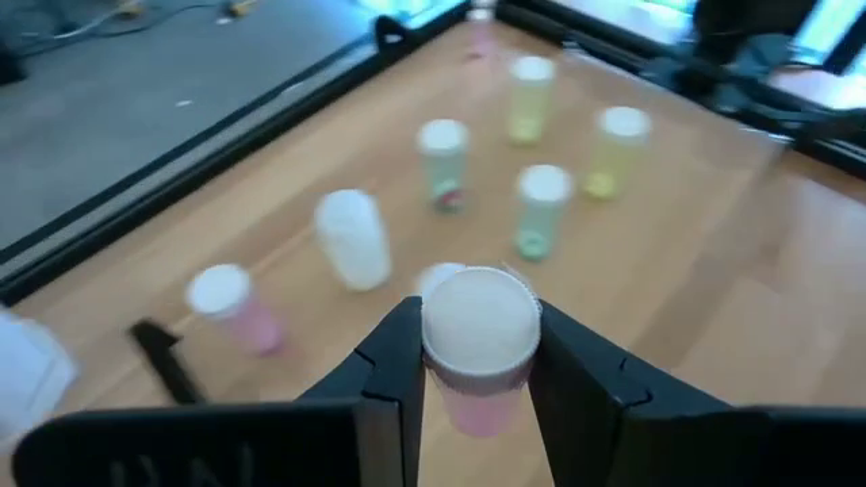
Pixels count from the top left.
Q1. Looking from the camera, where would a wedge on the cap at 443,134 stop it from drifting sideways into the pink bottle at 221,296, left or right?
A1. left

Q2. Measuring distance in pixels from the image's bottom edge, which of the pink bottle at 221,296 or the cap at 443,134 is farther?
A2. the cap

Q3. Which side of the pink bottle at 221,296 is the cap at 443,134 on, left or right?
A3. right

